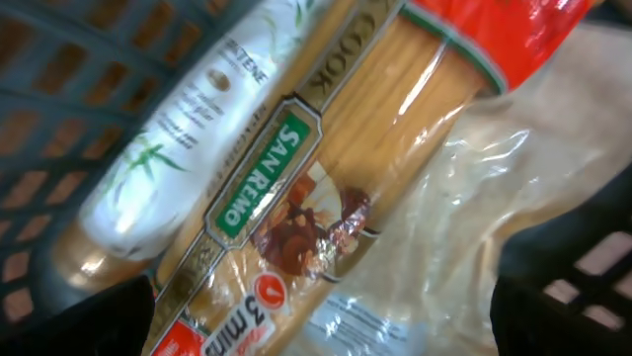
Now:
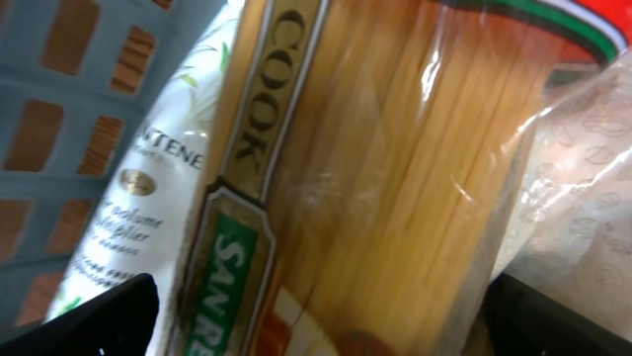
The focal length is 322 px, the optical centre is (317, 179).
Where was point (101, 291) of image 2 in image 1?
[176, 145]
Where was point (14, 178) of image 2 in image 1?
[138, 52]
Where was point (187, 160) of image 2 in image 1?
[254, 75]
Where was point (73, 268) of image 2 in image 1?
[157, 125]
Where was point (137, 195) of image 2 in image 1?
[217, 89]
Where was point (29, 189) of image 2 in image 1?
[141, 62]
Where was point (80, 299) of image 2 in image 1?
[162, 146]
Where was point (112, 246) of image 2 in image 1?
[191, 118]
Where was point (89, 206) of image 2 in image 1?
[163, 86]
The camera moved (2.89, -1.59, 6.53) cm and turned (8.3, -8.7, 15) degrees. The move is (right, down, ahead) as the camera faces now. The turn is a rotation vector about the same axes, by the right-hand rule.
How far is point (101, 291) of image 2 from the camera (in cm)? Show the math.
Match in image 1: (176, 145)
Lens distortion: small
Without the rotation = (176, 145) rotated by (-8.3, 8.7, -15) degrees = (232, 221)
Shift in x = 232 - 101 = 131 px
Pixels from centre = 232 - 317 = -85 px
Depth = (focal length * move right - pixels from centre * move ahead) / shift = (322 * 2.89 - (-85) * 6.53) / 131 = (930.58 - (-555.05)) / 131 = 1485.63 / 131 = 11.3 cm
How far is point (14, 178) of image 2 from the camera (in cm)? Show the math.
Match in image 1: (138, 52)
Lens distortion: small
Without the rotation = (138, 52) rotated by (-8.3, 8.7, -15) degrees = (184, 148)
Shift in x = 184 - 14 = 170 px
Pixels from centre = 184 - 317 = -133 px
Depth = (focal length * move right - pixels from centre * move ahead) / shift = (322 * 2.89 - (-133) * 6.53) / 170 = (930.58 - (-868.49)) / 170 = 1799.07 / 170 = 10.6 cm
